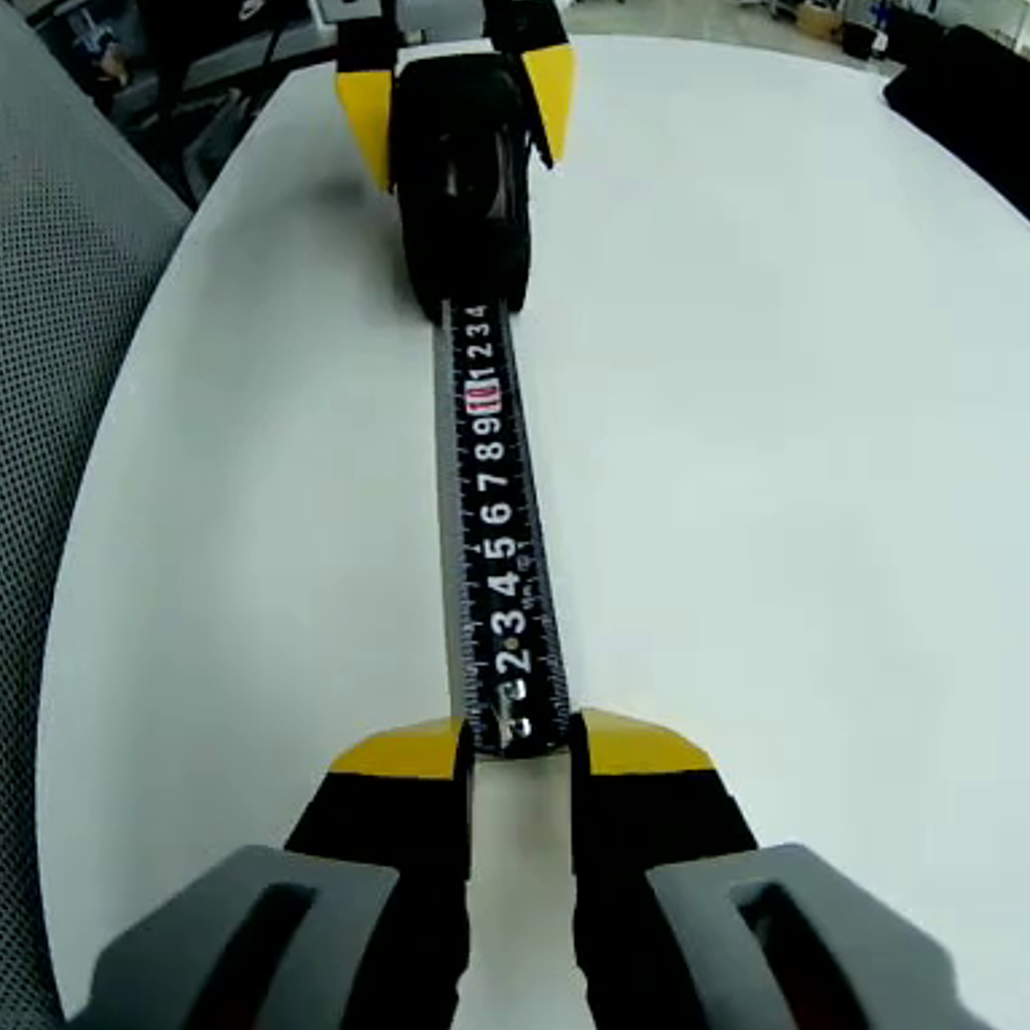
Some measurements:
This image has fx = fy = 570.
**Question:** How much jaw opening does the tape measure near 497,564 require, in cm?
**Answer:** Approximately 2.3 cm

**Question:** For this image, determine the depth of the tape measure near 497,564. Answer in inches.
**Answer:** Approximately 5.6 in

